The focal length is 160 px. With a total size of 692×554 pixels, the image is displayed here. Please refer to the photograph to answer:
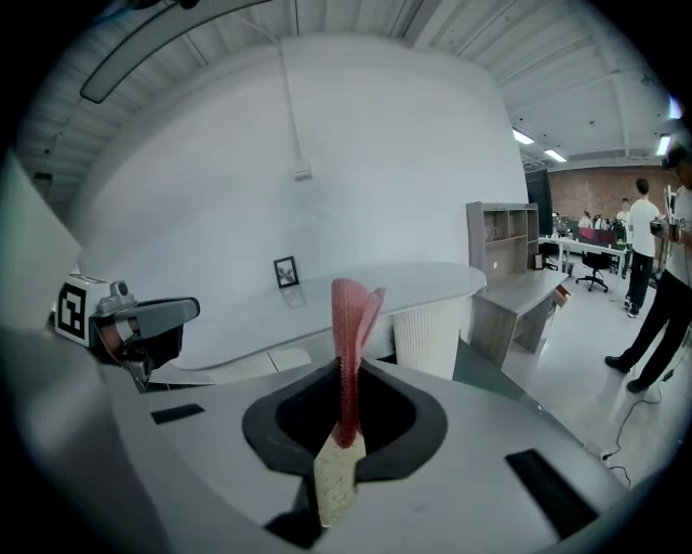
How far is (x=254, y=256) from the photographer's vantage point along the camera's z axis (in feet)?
2.696

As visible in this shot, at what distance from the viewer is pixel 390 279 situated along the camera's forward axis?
65.5 cm

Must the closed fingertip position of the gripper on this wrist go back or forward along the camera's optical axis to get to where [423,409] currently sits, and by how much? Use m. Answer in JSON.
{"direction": "back", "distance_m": 0.055}

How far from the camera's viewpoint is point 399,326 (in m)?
0.622

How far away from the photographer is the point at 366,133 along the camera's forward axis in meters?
0.752

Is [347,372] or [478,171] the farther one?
[478,171]

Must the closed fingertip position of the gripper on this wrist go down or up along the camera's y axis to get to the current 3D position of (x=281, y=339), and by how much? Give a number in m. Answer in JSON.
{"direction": "down", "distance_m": 0.107}

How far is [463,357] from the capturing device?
100.1cm

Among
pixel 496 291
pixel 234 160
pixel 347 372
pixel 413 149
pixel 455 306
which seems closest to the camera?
pixel 347 372

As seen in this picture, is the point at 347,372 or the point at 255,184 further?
the point at 255,184

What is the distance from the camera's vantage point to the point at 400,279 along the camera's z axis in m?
0.633

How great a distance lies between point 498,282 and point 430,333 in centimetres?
103.1

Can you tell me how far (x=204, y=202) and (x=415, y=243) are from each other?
1271 millimetres

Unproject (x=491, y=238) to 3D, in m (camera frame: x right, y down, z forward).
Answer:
(0.994, -0.262, 0.915)

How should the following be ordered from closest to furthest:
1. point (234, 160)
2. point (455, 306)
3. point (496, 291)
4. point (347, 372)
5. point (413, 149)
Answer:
point (347, 372)
point (455, 306)
point (234, 160)
point (413, 149)
point (496, 291)

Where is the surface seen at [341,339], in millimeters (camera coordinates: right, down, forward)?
(-5, 41, 100)

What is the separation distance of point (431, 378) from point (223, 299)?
1.113 metres

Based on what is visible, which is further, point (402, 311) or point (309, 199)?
point (309, 199)

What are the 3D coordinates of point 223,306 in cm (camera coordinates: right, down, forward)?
(-77.5, 18.9, 84.7)

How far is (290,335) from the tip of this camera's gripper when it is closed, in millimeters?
333

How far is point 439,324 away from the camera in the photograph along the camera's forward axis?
1.704ft

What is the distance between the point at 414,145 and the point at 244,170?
0.996m

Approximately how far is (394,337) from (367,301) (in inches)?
43.10

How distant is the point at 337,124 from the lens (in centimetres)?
71.9

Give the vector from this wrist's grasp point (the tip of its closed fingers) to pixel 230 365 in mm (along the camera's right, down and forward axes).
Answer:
(-280, 163, 207)

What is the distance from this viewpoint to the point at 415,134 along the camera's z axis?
2.570 feet

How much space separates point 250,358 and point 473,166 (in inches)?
63.00
